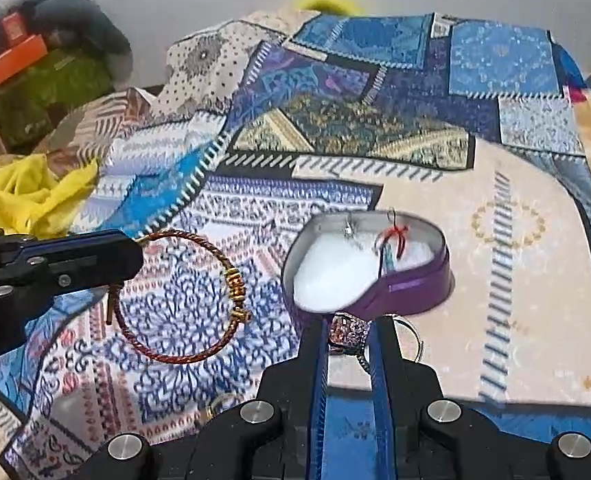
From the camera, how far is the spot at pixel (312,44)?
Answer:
Its depth is about 0.740 m.
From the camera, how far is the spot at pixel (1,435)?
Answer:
Its depth is about 0.222 m.
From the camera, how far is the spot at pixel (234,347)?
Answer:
Its depth is about 0.257 m.
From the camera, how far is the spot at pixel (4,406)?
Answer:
Its depth is about 0.244 m.
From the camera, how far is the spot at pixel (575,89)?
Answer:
Its depth is about 0.550 m.
